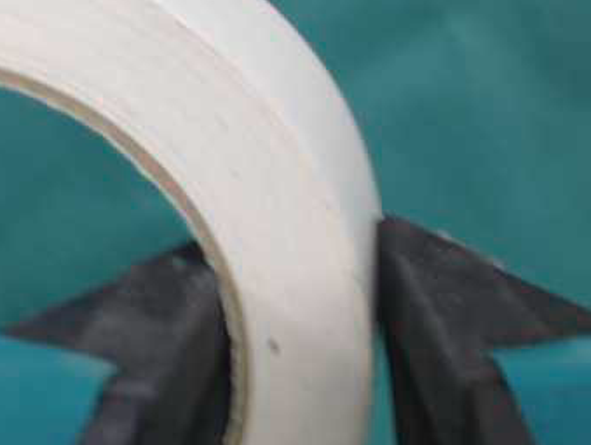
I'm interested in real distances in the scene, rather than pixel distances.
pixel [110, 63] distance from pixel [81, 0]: 0.7 cm
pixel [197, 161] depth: 12.2 cm
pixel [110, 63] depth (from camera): 11.9 cm
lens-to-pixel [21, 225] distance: 40.0 cm
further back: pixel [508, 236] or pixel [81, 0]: pixel [508, 236]
